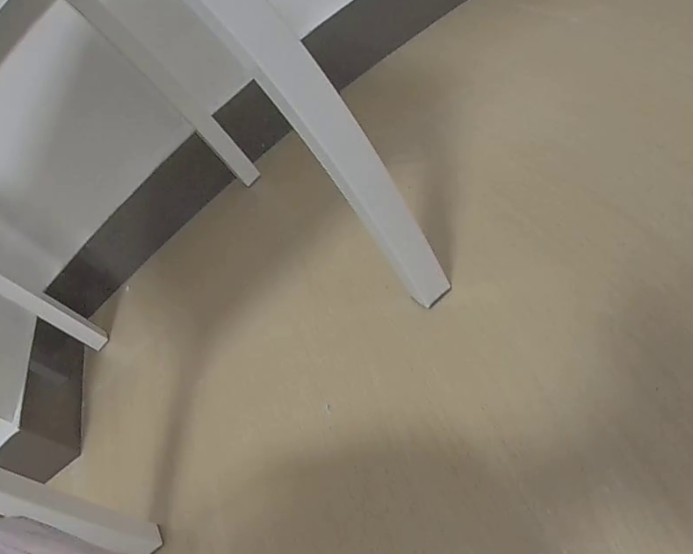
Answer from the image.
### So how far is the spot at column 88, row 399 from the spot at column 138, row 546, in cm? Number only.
30.1

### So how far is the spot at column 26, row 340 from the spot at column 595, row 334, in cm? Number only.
66.3

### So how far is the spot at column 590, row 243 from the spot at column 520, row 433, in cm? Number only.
15.4

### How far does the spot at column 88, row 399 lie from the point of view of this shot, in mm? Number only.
551

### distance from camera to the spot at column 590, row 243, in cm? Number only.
34.1

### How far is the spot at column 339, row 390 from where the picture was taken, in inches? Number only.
14.3

